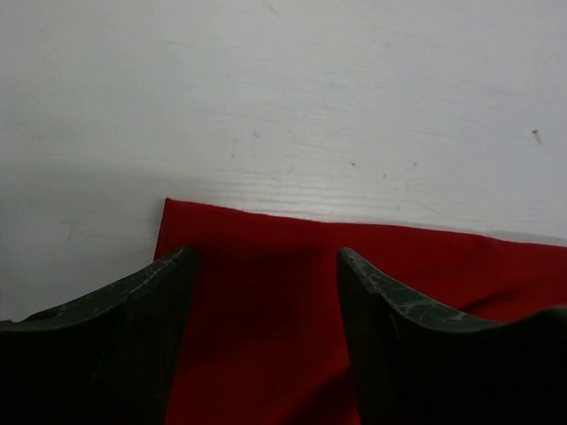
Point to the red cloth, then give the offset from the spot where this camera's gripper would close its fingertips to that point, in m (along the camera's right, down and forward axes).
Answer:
(256, 309), offset (-0.004, 0.028, 0.016)

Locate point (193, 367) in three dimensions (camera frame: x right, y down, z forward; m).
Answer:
(-0.038, 0.069, 0.158)

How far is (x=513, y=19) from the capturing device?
0.21m

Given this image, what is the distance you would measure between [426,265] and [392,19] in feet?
0.45

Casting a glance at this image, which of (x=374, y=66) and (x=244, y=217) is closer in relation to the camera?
(x=244, y=217)

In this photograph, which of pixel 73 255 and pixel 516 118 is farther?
pixel 516 118

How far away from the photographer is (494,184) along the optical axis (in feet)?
0.67

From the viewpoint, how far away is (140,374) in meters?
0.09

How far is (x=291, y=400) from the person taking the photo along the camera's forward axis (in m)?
0.17

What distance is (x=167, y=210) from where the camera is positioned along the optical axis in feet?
0.52

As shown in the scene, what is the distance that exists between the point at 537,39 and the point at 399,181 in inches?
5.29

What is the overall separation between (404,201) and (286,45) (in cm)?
10.3

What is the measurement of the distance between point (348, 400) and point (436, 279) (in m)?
0.08

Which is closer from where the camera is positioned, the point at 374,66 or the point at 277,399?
the point at 277,399

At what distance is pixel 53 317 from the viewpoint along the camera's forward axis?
73mm

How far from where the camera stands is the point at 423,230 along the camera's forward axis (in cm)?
18.9

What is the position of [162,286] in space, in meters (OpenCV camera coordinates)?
(-0.036, 0.022, 0.109)

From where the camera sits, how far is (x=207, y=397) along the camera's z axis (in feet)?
0.52
